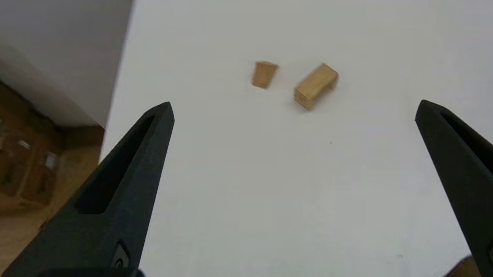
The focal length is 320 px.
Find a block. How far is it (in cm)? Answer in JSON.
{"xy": [321, 81], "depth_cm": 43.6}
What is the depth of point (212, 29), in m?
0.543
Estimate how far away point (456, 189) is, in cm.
9.7
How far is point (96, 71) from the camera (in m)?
0.909
